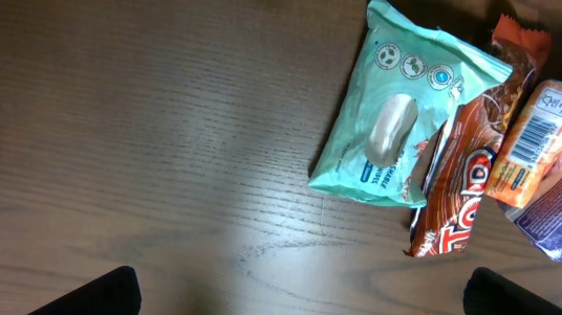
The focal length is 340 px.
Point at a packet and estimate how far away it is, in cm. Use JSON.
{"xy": [420, 72], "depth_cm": 17.8}
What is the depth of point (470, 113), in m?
0.211
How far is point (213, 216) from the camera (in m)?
0.264
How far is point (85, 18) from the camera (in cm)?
19.5
